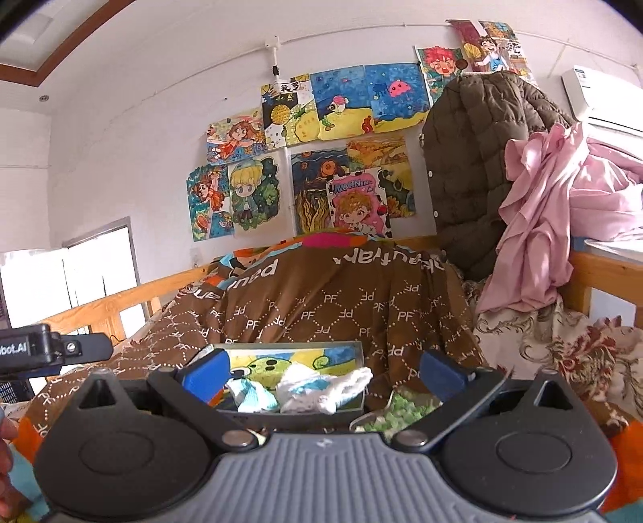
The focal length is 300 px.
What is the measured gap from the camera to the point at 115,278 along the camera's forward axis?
5.393 feet

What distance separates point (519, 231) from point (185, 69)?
1.825 metres

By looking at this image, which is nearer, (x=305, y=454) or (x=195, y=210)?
(x=305, y=454)

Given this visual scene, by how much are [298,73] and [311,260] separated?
100.4cm

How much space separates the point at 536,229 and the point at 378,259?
1.538 feet

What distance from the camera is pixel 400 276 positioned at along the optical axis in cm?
75.8

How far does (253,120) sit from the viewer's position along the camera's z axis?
4.175 ft

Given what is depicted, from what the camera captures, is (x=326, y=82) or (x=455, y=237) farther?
(x=326, y=82)

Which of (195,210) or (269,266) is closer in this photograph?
(269,266)

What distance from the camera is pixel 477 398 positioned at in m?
0.066

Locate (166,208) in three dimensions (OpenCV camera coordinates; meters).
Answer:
(-0.878, -0.391, 1.446)

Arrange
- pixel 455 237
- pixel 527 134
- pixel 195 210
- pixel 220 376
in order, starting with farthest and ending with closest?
pixel 195 210, pixel 455 237, pixel 527 134, pixel 220 376

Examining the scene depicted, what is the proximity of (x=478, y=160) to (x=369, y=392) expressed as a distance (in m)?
0.696

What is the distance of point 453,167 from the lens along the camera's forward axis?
0.819 metres

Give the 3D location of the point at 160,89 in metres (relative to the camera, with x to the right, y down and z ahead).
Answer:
(-1.000, -1.149, 1.327)

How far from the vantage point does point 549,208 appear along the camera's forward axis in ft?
1.457

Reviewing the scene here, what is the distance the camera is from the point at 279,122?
1.253 metres

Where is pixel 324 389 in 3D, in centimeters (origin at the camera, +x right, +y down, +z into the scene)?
(-0.1, 17.1, 44.5)

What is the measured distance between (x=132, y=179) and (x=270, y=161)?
935 millimetres

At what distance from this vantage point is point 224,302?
2.849 ft

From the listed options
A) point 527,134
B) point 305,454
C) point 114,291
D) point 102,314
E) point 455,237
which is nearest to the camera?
point 305,454

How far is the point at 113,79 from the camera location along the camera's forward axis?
136.6 cm

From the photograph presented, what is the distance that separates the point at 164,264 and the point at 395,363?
1452 mm
